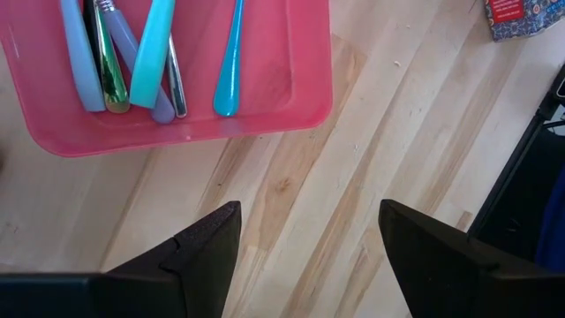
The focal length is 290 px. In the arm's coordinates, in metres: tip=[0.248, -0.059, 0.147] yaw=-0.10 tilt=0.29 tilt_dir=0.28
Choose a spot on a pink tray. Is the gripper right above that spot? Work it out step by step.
Pink tray: at (285, 49)
Going straight down, the gripper lands at: (249, 141)
Offset right in the image: about 0.033 m
Offset up in the image: about 0.080 m
Image right, in the arm's axes = (cos(yaw), sin(yaw)) = (cos(-0.10), sin(-0.10)) = (0.995, -0.100)
Image up, in the arm's axes = (-sin(yaw), cos(yaw)) = (0.100, 0.995)
Move = offset right * image right + offset up * image up = 0.033 * (0.995, -0.100) + 0.080 * (0.100, 0.995) = (0.041, 0.076) m
Target = tip + move = (0.248, -0.059) + (0.041, 0.076) = (0.289, 0.017) m
Length of the move = sqrt(0.041^2 + 0.076^2) = 0.086 m
Lined up (within 0.02 m)? 0.086 >= 0.02, so no
